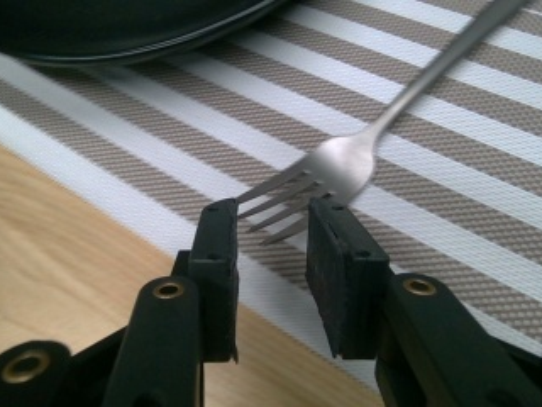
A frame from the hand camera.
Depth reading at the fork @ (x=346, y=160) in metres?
Measured from the camera, the fork @ (x=346, y=160) is 0.138m away.
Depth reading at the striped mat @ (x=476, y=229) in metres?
Measured from the camera, the striped mat @ (x=476, y=229) is 0.126m away.
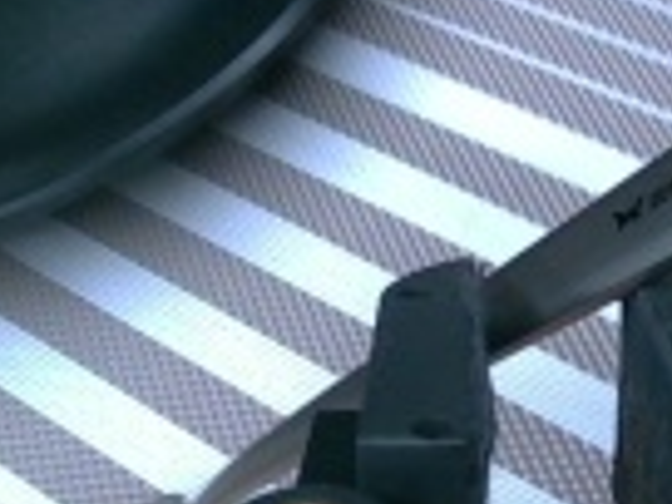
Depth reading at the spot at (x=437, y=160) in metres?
Measured from the camera, the spot at (x=437, y=160) is 0.217m away.
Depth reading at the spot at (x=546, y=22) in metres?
Measured from the camera, the spot at (x=546, y=22) is 0.229m away.
